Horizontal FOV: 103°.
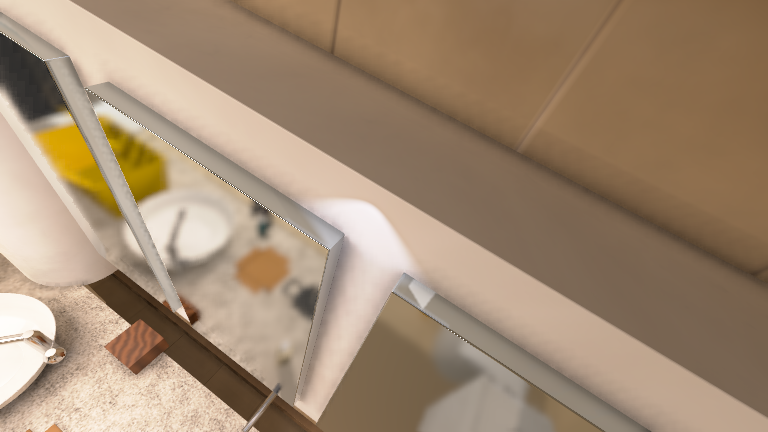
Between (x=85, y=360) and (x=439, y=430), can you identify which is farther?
(x=85, y=360)

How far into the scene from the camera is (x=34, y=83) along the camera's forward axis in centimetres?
48.0

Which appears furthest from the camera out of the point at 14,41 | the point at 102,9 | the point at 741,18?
the point at 14,41

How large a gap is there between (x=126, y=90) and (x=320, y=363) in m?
0.577

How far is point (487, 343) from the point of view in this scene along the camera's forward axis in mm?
311

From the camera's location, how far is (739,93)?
283 mm

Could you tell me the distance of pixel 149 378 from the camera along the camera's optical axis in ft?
4.375

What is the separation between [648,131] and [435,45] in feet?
0.841

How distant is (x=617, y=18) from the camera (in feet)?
0.964

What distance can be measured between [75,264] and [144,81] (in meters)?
1.571

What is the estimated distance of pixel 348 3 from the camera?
0.408m

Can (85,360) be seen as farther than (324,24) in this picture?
Yes

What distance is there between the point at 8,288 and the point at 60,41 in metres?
1.711

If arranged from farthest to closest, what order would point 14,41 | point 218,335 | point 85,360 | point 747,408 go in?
1. point 85,360
2. point 218,335
3. point 14,41
4. point 747,408

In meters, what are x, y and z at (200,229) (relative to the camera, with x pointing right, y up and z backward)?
(-0.287, -0.021, -0.482)

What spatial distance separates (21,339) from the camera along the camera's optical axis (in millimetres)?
1125

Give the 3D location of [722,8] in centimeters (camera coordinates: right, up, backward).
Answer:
(28.5, 17.5, -26.0)

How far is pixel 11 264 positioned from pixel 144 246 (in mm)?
1438

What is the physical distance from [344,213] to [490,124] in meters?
0.228

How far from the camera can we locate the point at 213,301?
67.7 cm

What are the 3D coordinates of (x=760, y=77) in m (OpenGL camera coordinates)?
(0.331, 0.122, -0.271)

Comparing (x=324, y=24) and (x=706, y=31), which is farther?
(x=324, y=24)

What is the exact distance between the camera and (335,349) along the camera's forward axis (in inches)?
22.37
